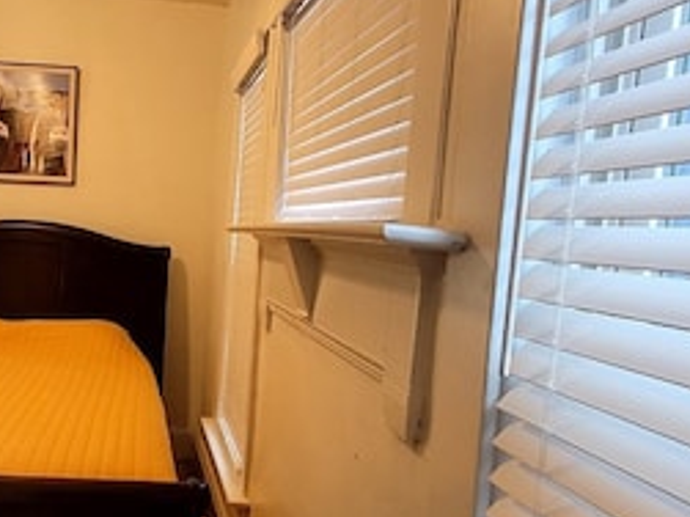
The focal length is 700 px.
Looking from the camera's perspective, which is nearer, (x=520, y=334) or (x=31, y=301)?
(x=520, y=334)

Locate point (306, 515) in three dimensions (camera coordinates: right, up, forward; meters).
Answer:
(-0.09, -0.57, 1.55)

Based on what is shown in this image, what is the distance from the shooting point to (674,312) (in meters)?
0.59

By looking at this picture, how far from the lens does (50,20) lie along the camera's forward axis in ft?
10.8

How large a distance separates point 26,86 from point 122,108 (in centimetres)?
49

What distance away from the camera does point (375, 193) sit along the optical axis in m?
1.28

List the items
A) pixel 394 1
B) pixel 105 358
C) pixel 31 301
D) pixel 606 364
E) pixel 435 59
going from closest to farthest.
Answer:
pixel 606 364, pixel 435 59, pixel 394 1, pixel 105 358, pixel 31 301

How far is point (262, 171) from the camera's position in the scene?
2.18 meters

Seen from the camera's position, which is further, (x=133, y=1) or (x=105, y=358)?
(x=133, y=1)

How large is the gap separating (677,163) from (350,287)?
2.56 feet

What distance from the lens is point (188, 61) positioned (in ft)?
11.6

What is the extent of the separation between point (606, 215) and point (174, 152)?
10.1 feet

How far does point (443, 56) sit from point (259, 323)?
1346mm

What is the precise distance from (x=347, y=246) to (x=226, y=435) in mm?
1717

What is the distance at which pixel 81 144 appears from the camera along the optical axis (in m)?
3.35

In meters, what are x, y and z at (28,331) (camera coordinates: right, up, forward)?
(-1.39, -0.32, 2.85)

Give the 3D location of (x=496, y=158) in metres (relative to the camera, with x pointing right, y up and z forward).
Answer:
(0.15, 0.11, 0.82)

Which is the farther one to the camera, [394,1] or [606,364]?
[394,1]

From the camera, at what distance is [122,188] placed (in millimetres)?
3439

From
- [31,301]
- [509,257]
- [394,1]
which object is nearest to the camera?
[509,257]

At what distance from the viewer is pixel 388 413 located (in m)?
1.04

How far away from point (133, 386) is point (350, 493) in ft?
4.21

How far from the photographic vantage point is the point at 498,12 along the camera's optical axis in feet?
2.77
